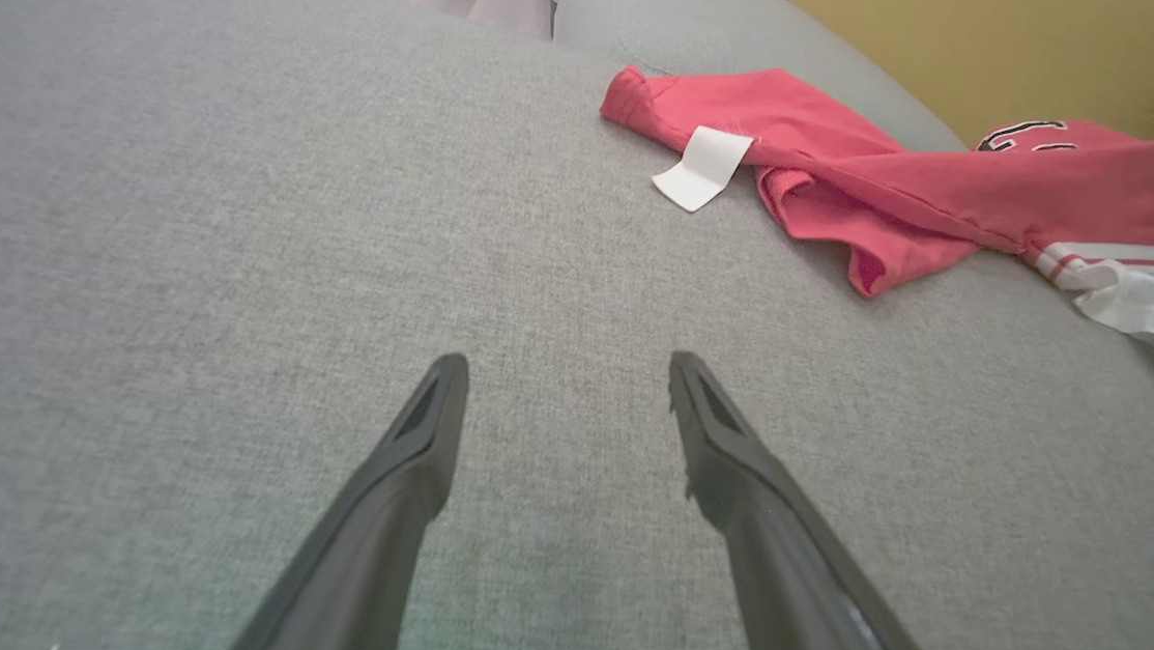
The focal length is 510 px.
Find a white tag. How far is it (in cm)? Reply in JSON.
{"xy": [692, 182], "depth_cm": 23.2}
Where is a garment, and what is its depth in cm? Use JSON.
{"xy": [1069, 195], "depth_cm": 26.2}
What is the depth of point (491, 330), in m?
0.150
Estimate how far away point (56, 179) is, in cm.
14.4
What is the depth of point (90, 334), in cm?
11.9
